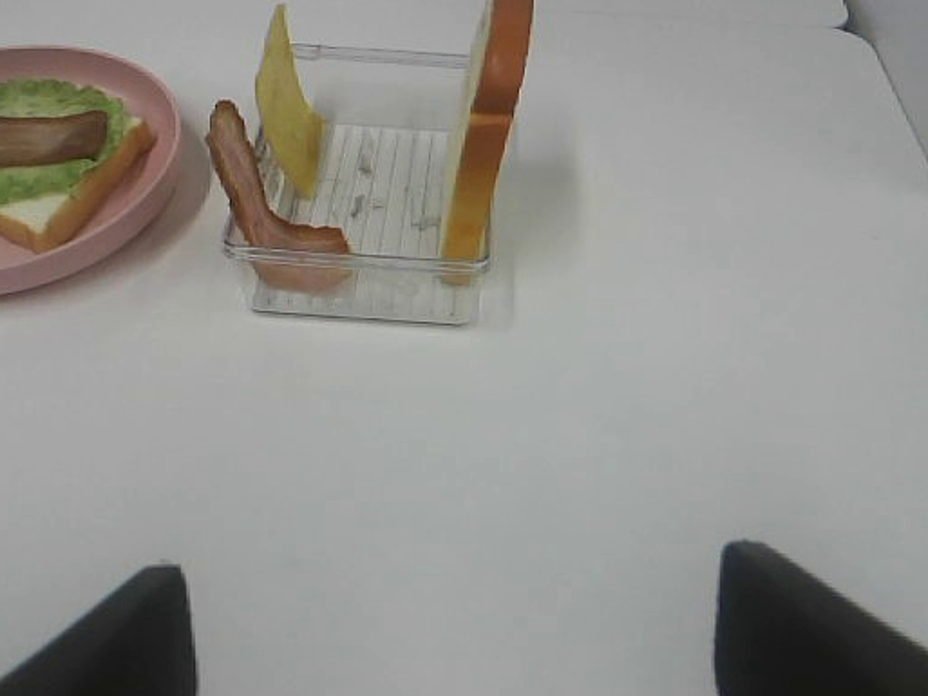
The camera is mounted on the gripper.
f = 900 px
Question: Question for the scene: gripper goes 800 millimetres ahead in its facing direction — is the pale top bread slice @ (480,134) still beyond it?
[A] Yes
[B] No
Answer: [B] No

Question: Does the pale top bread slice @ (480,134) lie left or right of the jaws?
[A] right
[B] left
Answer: [A] right

